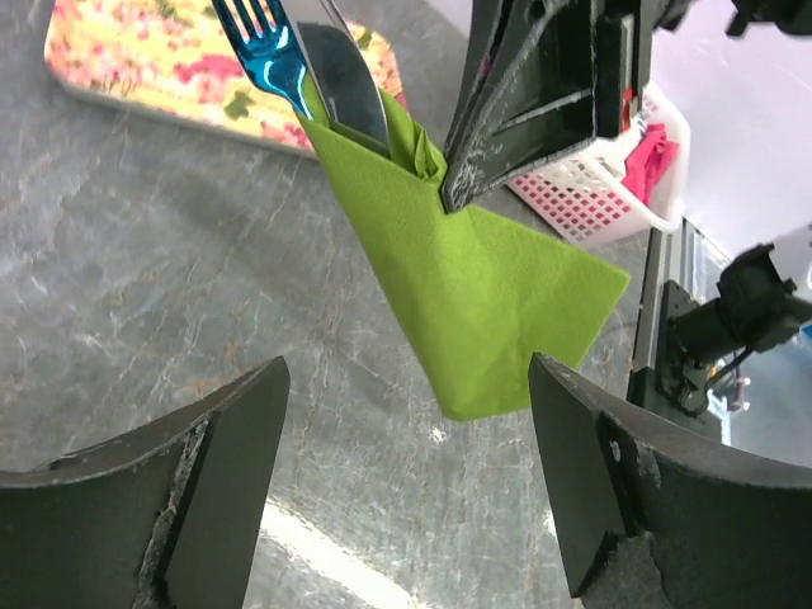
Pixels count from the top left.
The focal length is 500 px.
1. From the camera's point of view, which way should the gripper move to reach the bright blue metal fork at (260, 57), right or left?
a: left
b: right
a: left
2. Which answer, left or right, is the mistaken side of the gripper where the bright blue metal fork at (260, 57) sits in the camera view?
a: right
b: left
a: right
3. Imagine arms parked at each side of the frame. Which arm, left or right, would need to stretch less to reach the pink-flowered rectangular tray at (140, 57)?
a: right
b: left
b: left
